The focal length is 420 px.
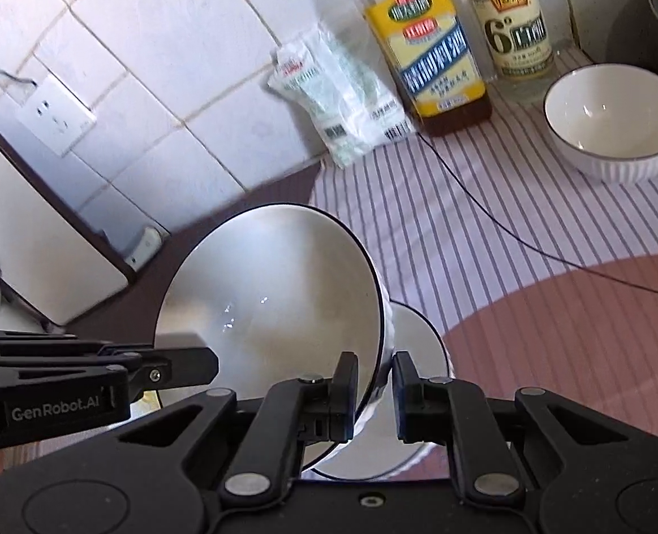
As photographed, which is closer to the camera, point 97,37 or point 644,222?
point 644,222

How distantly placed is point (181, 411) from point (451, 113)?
14.88 inches

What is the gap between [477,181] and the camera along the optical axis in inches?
13.88

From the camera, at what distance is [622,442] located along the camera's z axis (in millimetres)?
57

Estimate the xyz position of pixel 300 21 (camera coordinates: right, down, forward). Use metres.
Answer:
(-0.034, -0.243, 0.366)

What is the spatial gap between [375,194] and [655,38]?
0.314 metres

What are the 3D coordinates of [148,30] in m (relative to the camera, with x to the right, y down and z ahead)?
(-0.193, -0.242, 0.357)

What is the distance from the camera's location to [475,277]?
0.306m

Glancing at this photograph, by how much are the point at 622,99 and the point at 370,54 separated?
24.3 centimetres

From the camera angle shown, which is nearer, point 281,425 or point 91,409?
point 281,425

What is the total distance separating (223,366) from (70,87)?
41.6 cm

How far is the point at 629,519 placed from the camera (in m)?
0.039

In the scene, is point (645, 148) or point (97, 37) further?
point (97, 37)

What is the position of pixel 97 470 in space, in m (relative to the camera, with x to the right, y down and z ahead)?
(-0.039, 0.033, 0.056)

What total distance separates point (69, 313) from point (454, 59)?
0.699 meters

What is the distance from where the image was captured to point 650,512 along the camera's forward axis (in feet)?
0.126

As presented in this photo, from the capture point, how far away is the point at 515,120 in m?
0.364

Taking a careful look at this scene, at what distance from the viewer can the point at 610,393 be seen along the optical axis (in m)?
0.210

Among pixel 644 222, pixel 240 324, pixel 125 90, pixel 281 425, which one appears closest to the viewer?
pixel 281 425

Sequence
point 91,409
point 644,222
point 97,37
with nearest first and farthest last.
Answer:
point 91,409 → point 644,222 → point 97,37

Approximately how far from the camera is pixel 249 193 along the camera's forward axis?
54.1cm

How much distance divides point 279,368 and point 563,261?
0.713 ft

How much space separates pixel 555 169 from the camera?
315 millimetres
